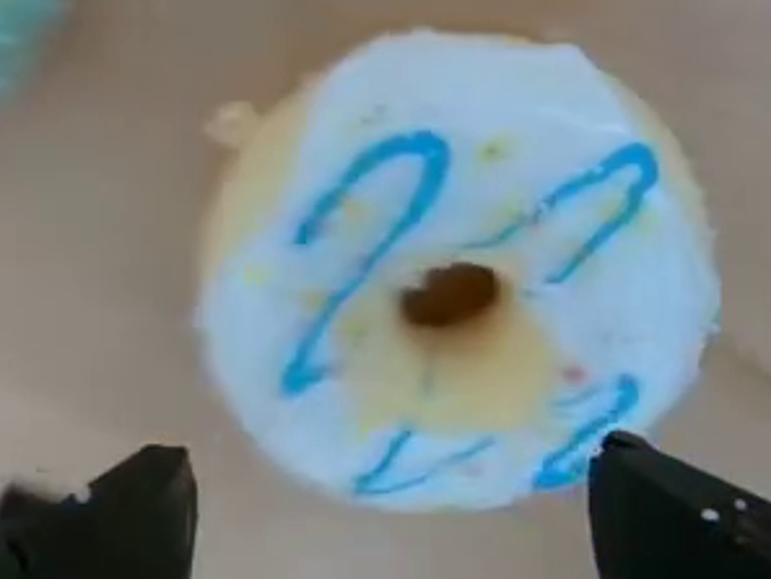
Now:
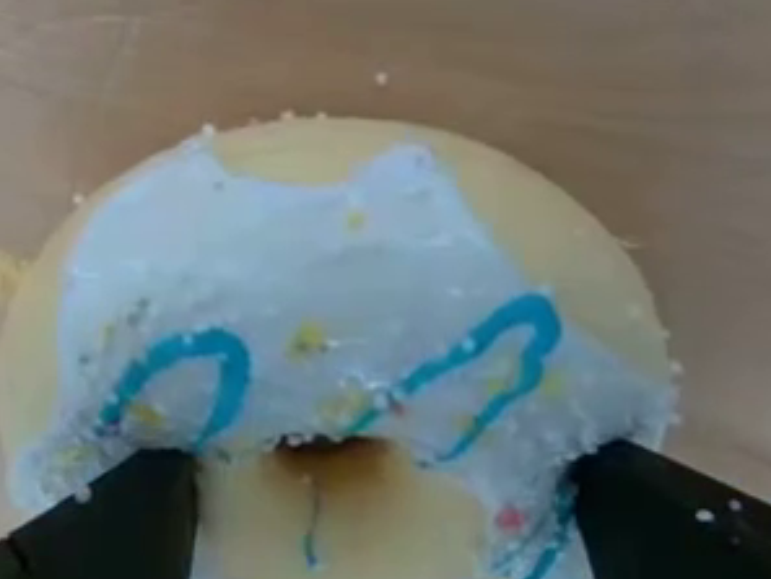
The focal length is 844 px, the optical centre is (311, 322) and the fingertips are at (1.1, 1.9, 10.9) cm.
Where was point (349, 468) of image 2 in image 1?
[463, 318]
